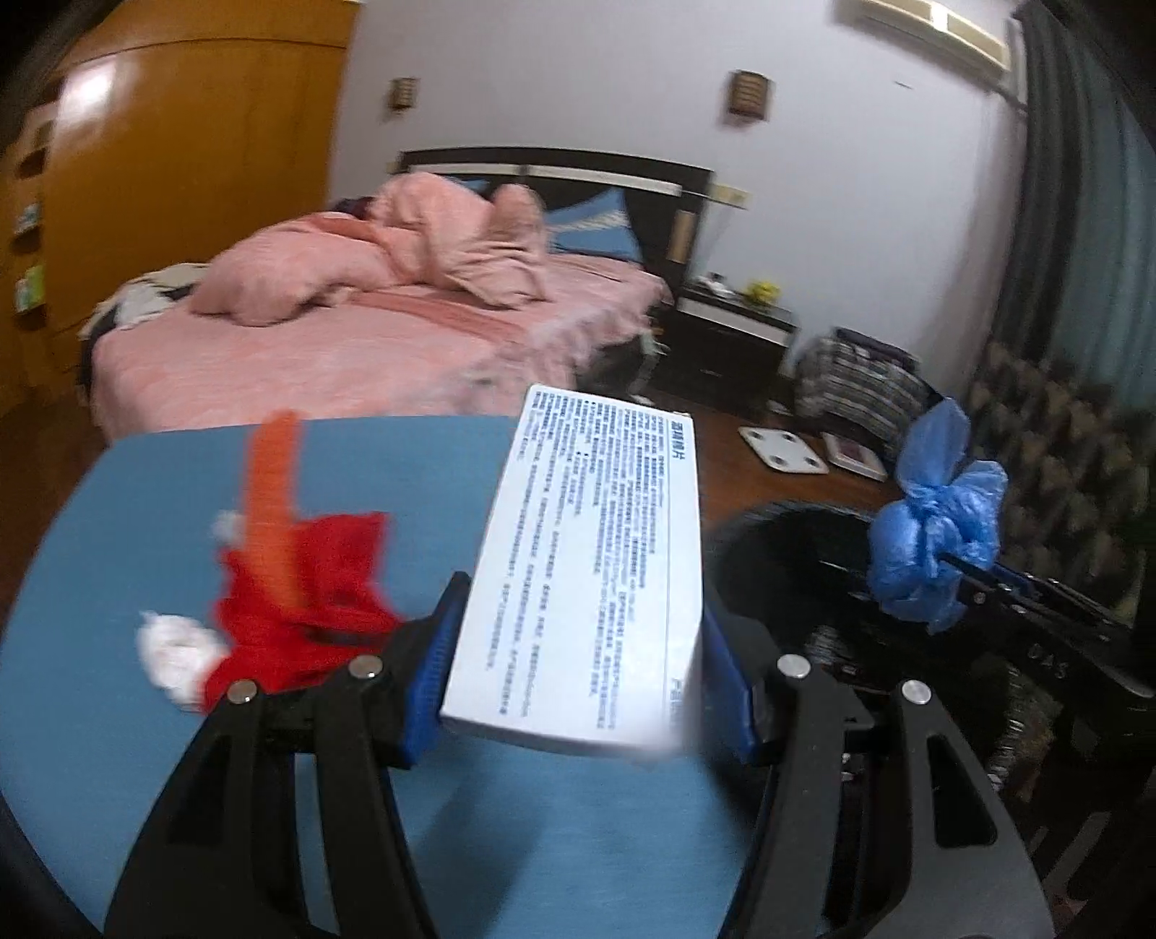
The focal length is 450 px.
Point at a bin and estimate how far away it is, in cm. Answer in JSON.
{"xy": [788, 534], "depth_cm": 39.6}
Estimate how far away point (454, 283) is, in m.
1.063
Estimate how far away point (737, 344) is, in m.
1.676
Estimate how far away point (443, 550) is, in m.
0.311
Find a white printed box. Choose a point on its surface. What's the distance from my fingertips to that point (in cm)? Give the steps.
Where the fingertips would meet: pixel (579, 589), depth ≈ 13.1 cm
White printed box: pixel (586, 570), depth ≈ 10.6 cm
Forward = object depth − fingertip depth = 10.6 − 13.1 = -2.5 cm
Right of the fingertips ≈ 0.2 cm
Down from the fingertips ≈ -1.1 cm
Straight-line distance = √(forward² + right² + down²) = √((-2.5)² + 0.2² + (-1.1)²) = 2.7 cm
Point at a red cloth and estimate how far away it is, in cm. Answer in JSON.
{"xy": [304, 614], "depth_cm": 19.9}
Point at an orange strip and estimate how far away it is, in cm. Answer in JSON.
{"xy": [272, 498], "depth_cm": 20.8}
